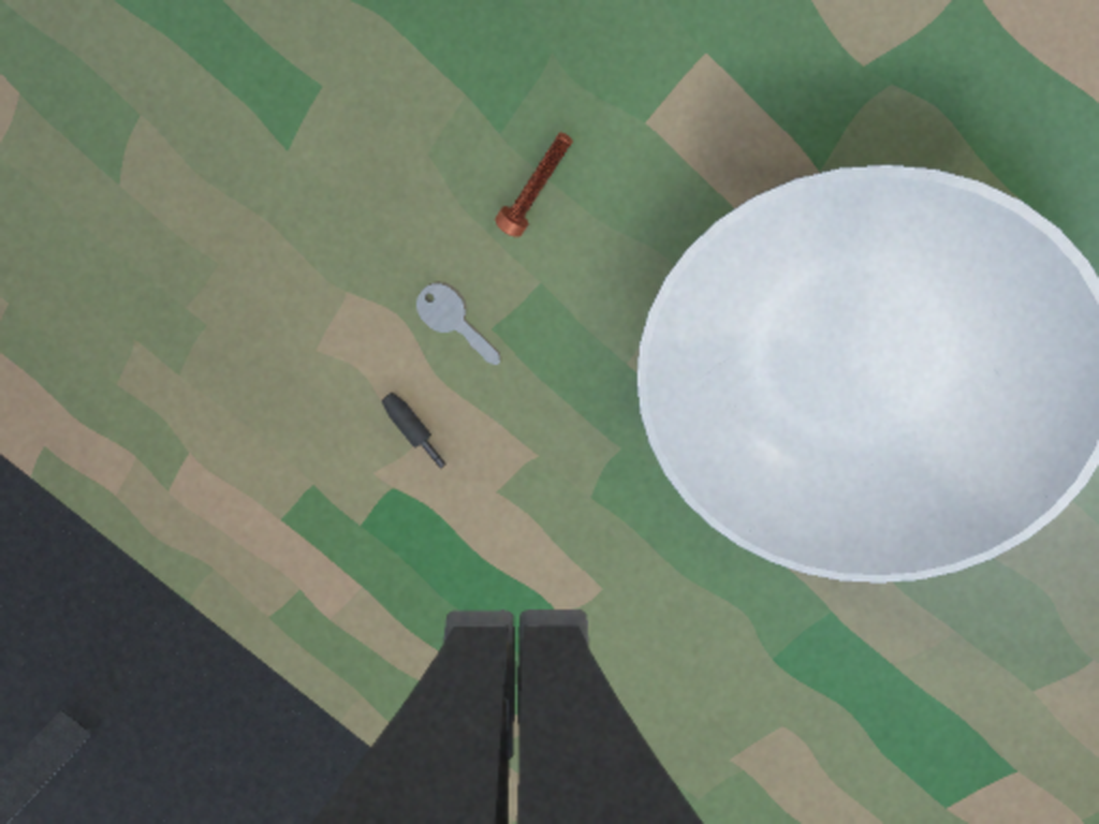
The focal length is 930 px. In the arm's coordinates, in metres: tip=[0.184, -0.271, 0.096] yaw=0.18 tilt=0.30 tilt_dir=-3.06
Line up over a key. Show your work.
Key: pixel (453, 316)
Spot straight below the gripper: (708, 240)
Gap right in the image ≈ -0.099 m
Gap up in the image ≈ -0.049 m
Image right, in the arm's axes = (cos(yaw), sin(yaw)) = (cos(0.18), sin(0.18)) = (0.984, 0.179)
Image up, in the arm's axes = (-sin(yaw), cos(yaw)) = (-0.179, 0.984)
Move = gap right * image right + gap up * image up = -0.099 * (0.984, 0.179) + (-0.049) * (-0.179, 0.984) = (-0.089, -0.066) m
New position = tip + move = (0.184, -0.271) + (-0.089, -0.066) = (0.095, -0.337) m
Length of the move = sqrt((-0.089)^2 + (-0.066)^2) = 0.111 m
Lined up before moving (within 0.02 m)? 0.111 >= 0.02, so no
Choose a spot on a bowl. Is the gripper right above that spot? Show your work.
Bowl: pixel (876, 374)
Spot straight below the gripper: (708, 240)
Gap right in the image ≈ 0.058 m
Gap up in the image ≈ -0.052 m
Image right, in the arm's axes = (cos(yaw), sin(yaw)) = (cos(0.18), sin(0.18)) = (0.984, 0.179)
Image up, in the arm's axes = (-sin(yaw), cos(yaw)) = (-0.179, 0.984)
Move = gap right * image right + gap up * image up = 0.058 * (0.984, 0.179) + (-0.052) * (-0.179, 0.984) = (0.066, -0.041) m
New position = tip + move = (0.184, -0.271) + (0.066, -0.041) = (0.250, -0.312) m
Length of the move = sqrt(0.066^2 + (-0.041)^2) = 0.078 m
Lined up (within 0.02 m)? 0.078 >= 0.02, so no
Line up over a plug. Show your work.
Plug: pixel (411, 425)
Spot straight below the gripper: (708, 240)
Gap right in the image ≈ -0.119 m
Gap up in the image ≈ -0.097 m
Image right, in the arm's axes = (cos(yaw), sin(yaw)) = (cos(0.18), sin(0.18)) = (0.984, 0.179)
Image up, in the arm's axes = (-sin(yaw), cos(yaw)) = (-0.179, 0.984)
Move = gap right * image right + gap up * image up = -0.119 * (0.984, 0.179) + (-0.097) * (-0.179, 0.984) = (-0.100, -0.117) m
New position = tip + move = (0.184, -0.271) + (-0.100, -0.117) = (0.084, -0.388) m
Length of the move = sqrt((-0.100)^2 + (-0.117)^2) = 0.154 m
Lined up before moving (within 0.02 m)? 0.154 >= 0.02, so no
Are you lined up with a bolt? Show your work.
Bolt: pixel (533, 187)
Spot straight below the gripper: (708, 240)
Gap right in the image ≈ -0.065 m
Gap up in the image ≈ 0.005 m
Image right, in the arm's axes = (cos(yaw), sin(yaw)) = (cos(0.18), sin(0.18)) = (0.984, 0.179)
Image up, in the arm's axes = (-sin(yaw), cos(yaw)) = (-0.179, 0.984)
Move = gap right * image right + gap up * image up = -0.065 * (0.984, 0.179) + 0.005 * (-0.179, 0.984) = (-0.065, -0.007) m
New position = tip + move = (0.184, -0.271) + (-0.065, -0.007) = (0.119, -0.278) m
Length of the move = sqrt((-0.065)^2 + (-0.007)^2) = 0.065 m
Lined up (within 0.02 m)? 0.065 >= 0.02, so no
